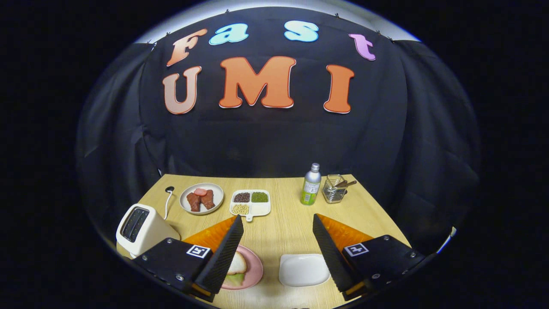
Query: Is the wooden table at 283,231 less than 99 centimeters out from the lens?
[a] Yes
[b] No
Result: [a] Yes
Query: Depth to the green-labelled bottle at 311,184, please.
[a] 78.2 centimeters
[b] 47.8 centimeters
Result: [b] 47.8 centimeters
Query: What's the z-distance of pixel 302,112 from the camera?
[a] 194.4 centimeters
[b] 36.7 centimeters
[c] 64.0 centimeters
[d] 111.5 centimeters
Result: [c] 64.0 centimeters
